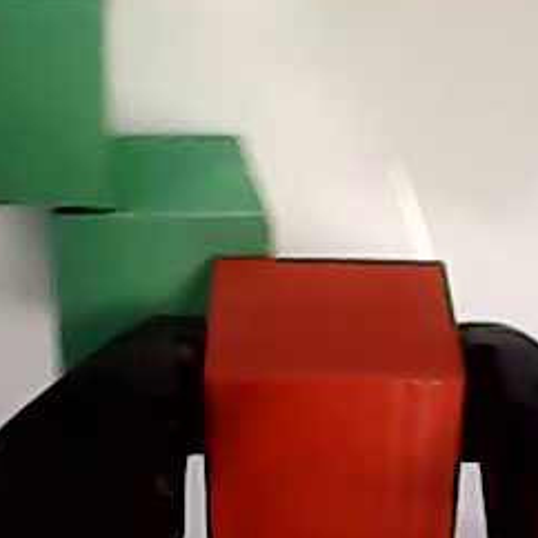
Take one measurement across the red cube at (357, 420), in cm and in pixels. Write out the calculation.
True span ≈ 2.3 cm
Opposite edges: (204, 418), (462, 422)
Span in pixels = sqrt((462 - 204)^2 + (422 - 418)^2) = 258 px
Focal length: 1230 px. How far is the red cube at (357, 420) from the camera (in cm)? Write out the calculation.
Depth = focal length * true span / span in pixels = 1230 * 2.3 / 258 = 11.0 cm
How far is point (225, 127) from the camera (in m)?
0.139
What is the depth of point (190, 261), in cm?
12.4
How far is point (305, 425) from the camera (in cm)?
10.6
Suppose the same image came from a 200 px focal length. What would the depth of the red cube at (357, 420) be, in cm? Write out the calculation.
Depth = focal length * true span / span in pixels = 200 * 2.3 / 258 = 1.8 cm
